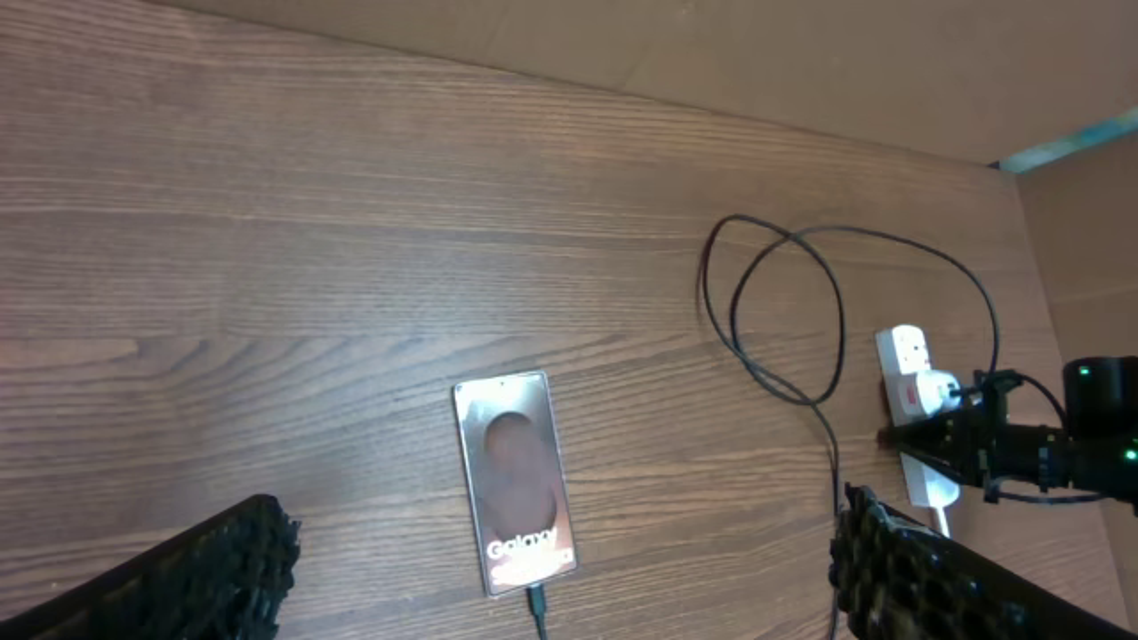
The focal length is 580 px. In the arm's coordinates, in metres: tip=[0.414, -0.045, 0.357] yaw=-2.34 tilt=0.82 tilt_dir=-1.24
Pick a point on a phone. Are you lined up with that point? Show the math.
Phone: pixel (511, 450)
Going straight down, the gripper lands at: (341, 481)
Error right in the image ≈ 0.123 m
Error up in the image ≈ 0.025 m
Image right, in the arm's axes = (cos(yaw), sin(yaw)) = (cos(-2.34), sin(-2.34)) = (-0.696, -0.718)
Image up, in the arm's axes = (-sin(yaw), cos(yaw)) = (0.718, -0.696)
Move = error right × image right + error up × image up = 0.123 × (-0.696, -0.718) + 0.025 × (0.718, -0.696) = (-0.068, -0.106) m
New position = tip + move = (0.414, -0.045) + (-0.068, -0.106) = (0.346, -0.151) m
Length of the move = √((-0.068)² + (-0.106)²) = 0.126 m
Lined up (within 0.02 m)? 0.126 ≥ 0.02, so no
